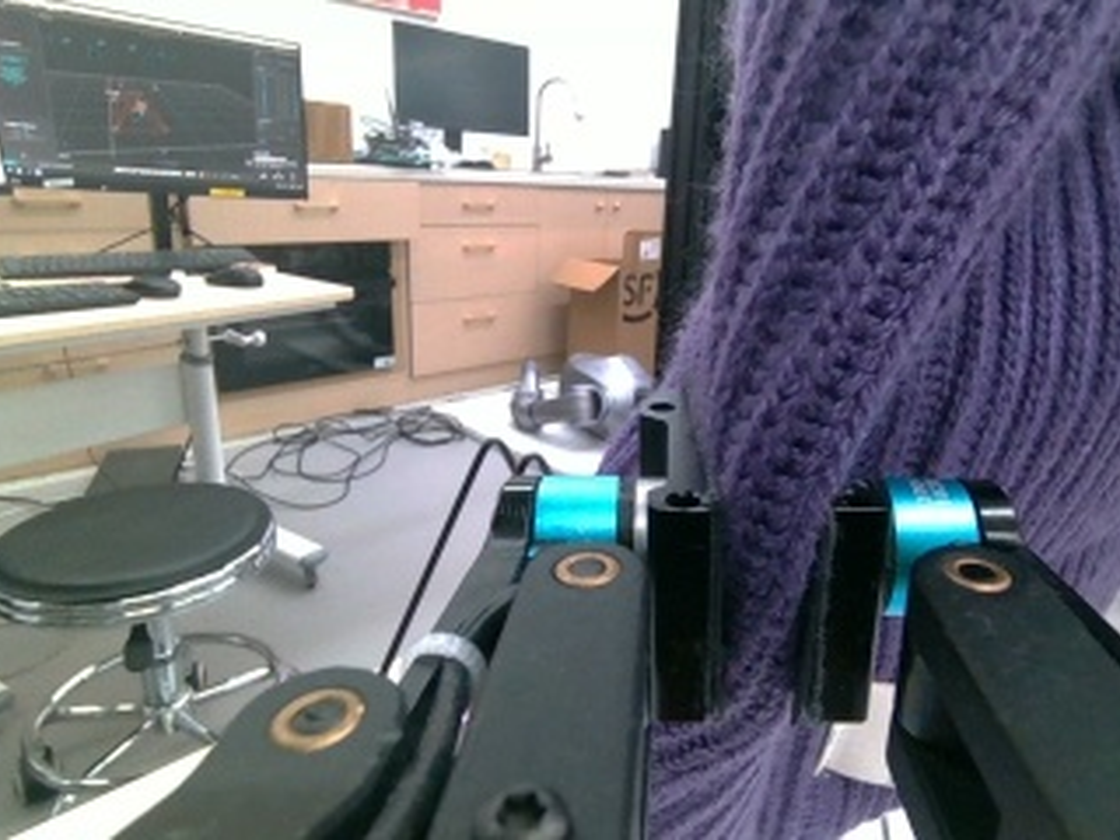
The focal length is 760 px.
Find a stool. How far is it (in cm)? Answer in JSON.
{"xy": [138, 551], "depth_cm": 95.3}
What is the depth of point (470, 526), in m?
2.03
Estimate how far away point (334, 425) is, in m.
2.61
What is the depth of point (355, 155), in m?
2.61
